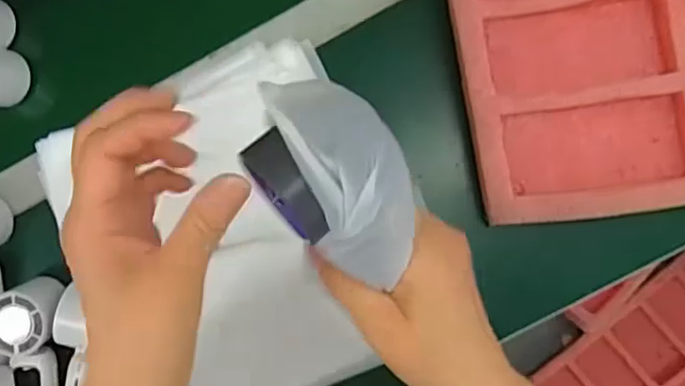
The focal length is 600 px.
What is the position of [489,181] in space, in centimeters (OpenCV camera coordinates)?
(11.6, -1.1, 51.0)

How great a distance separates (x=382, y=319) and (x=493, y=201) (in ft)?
0.750

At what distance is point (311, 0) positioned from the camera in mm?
537

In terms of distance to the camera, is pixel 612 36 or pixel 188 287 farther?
pixel 612 36

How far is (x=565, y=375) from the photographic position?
4.196 feet

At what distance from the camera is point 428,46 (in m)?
0.572

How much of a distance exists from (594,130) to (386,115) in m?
0.185

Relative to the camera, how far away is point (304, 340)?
1.769 ft

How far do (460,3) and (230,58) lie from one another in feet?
0.650

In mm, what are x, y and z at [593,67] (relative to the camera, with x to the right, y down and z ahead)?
(203, -105, 520)

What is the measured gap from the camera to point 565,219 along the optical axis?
0.503 metres

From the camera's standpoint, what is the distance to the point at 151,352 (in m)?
0.254

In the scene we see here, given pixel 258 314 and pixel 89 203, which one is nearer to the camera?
pixel 89 203

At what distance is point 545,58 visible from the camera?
0.523 meters

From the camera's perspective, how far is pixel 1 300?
475 millimetres

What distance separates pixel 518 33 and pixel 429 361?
12.57 inches

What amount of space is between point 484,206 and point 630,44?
17.6 centimetres

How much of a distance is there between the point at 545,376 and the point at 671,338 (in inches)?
9.47

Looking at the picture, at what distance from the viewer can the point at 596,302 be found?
1.242 m

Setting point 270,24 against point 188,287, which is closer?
point 188,287

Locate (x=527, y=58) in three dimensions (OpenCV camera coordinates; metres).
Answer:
(0.152, -0.115, 0.523)
